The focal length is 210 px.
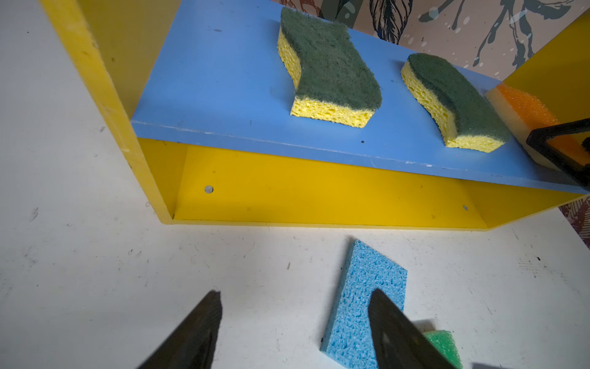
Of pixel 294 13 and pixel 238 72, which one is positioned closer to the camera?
pixel 238 72

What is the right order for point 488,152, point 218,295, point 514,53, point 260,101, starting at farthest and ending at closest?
point 514,53 → point 488,152 → point 260,101 → point 218,295

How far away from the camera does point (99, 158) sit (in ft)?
0.776

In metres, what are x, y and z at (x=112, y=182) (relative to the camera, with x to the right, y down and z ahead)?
(-0.200, 0.003, 0.228)

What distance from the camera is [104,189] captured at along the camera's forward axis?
222mm

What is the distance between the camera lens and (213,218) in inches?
9.05

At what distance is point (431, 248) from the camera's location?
0.315m

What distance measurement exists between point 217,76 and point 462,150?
0.747 ft

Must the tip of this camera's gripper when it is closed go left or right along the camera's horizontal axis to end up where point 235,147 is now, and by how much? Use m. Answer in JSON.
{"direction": "left", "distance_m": 0.037}

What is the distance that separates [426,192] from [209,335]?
381mm

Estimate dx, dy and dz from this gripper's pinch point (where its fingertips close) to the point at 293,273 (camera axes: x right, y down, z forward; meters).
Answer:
(0.001, 0.050, 0.144)

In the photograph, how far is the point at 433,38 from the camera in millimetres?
507

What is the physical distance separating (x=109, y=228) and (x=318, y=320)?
0.231m

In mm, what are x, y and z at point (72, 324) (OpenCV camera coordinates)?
(-179, 109, 167)

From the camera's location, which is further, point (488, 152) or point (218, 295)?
point (488, 152)

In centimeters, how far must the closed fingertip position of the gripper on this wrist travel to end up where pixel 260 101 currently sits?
12.0

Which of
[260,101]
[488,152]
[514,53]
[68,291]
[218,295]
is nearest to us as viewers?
[218,295]

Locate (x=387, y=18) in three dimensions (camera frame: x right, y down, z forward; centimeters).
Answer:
(21.1, -33.8, 46.6)

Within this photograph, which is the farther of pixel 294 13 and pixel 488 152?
pixel 488 152

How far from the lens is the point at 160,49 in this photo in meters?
0.146

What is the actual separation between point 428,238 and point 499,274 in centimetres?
13.3

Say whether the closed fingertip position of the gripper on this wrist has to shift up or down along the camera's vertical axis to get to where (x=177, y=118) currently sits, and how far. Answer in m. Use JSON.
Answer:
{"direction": "up", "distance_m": 0.084}

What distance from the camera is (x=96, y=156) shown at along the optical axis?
236 millimetres

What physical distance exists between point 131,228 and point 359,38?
1.081 ft

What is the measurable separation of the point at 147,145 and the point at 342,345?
0.236m

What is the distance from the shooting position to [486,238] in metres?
0.363

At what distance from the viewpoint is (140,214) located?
0.726ft
